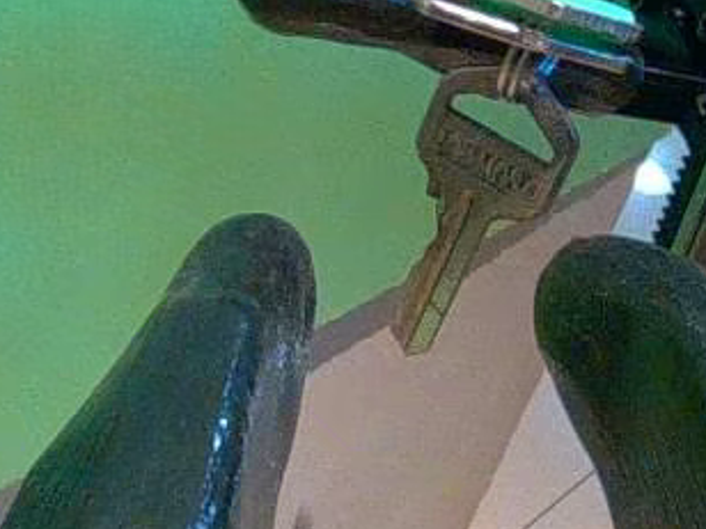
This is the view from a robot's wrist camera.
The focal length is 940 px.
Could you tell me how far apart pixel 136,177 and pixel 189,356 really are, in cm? 21.3 cm or so.
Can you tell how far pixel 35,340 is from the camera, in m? 0.287 m from the camera.
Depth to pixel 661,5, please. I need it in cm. The camera is 13.0 cm from pixel 661,5.
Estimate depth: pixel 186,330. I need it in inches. Looks like 3.0 in.
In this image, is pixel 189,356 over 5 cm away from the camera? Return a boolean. true
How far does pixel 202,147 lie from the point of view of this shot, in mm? I'd say 290 mm.
